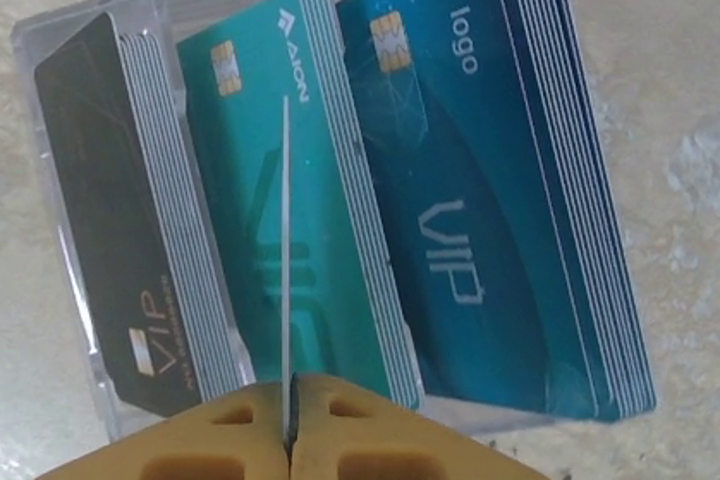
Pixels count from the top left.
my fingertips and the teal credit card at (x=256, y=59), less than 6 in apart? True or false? true
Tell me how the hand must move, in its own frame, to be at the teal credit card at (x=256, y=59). 0.3 in left, 1.1 in up and 2.6 in forward
